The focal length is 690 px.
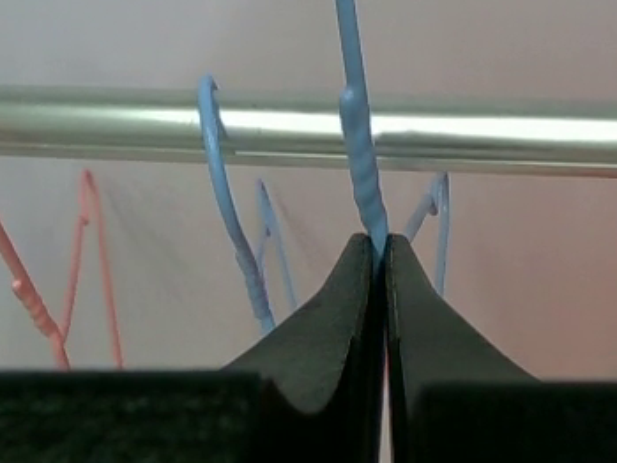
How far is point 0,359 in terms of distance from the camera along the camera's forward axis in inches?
23.00

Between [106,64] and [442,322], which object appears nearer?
[442,322]

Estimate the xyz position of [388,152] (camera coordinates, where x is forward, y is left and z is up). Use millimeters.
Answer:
(173, -20, 20)

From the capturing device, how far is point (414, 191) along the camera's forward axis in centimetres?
45.7

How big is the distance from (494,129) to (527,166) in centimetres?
1.3

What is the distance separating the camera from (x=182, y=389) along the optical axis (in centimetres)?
3.6

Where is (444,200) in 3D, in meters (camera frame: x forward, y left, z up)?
(0.455, -0.091, 0.021)

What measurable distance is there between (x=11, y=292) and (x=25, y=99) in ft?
1.26

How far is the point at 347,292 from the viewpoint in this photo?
0.356 feet

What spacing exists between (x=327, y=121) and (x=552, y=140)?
5.6 centimetres

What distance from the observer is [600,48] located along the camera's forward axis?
0.38 m

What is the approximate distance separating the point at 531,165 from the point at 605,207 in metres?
0.32

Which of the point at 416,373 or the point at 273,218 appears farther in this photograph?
the point at 273,218

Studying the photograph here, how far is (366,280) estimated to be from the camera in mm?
115

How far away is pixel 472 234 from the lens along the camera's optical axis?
1.564 feet

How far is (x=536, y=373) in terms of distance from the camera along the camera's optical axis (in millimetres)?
569

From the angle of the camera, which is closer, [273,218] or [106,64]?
[106,64]

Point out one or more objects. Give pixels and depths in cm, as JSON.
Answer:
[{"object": "rail", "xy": [559, 140], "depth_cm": 16.4}]
